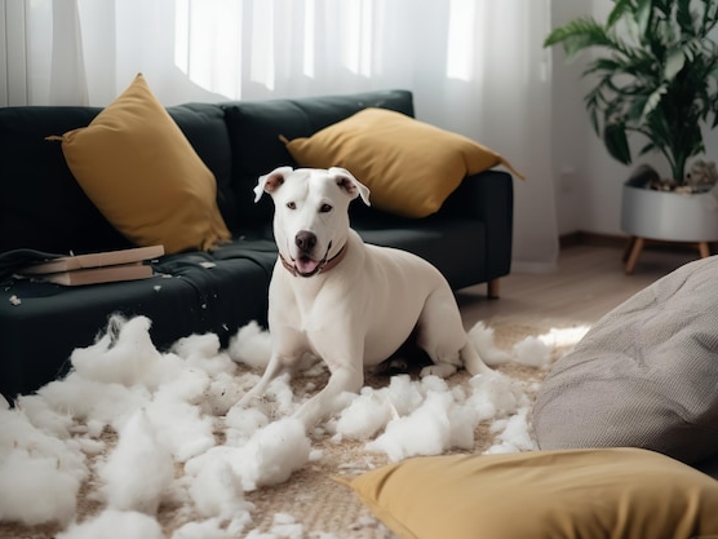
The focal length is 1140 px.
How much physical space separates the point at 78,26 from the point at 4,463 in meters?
1.79

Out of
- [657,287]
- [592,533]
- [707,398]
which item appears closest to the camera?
[592,533]

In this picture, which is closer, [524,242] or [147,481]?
[147,481]

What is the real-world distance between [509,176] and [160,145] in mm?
1499

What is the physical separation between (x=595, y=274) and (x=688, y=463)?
8.52 feet

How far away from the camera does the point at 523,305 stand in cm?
446

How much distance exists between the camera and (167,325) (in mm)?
3152

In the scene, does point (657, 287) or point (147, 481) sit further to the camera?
point (657, 287)

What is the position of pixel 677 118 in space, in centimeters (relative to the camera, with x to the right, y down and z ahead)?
(141, -67, 504)

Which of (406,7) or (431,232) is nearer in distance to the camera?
(431,232)

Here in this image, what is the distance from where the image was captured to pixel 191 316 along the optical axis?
322 centimetres

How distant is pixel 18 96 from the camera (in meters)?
3.63

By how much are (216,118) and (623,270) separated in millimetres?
2221

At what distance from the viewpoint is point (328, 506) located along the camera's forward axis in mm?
2357

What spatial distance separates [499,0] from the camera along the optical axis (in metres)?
5.15

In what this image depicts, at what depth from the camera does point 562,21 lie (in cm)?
566

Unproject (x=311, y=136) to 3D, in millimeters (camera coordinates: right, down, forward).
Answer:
(-177, -501, 4285)

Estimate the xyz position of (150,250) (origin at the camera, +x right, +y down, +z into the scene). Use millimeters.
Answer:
(-592, -55, 3228)

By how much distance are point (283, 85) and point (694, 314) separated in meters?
2.33

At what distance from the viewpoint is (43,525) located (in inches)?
87.1

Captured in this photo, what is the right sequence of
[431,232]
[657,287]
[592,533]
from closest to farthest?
[592,533] → [657,287] → [431,232]

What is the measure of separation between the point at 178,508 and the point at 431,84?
3278 mm

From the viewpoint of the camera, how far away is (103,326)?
2968 mm
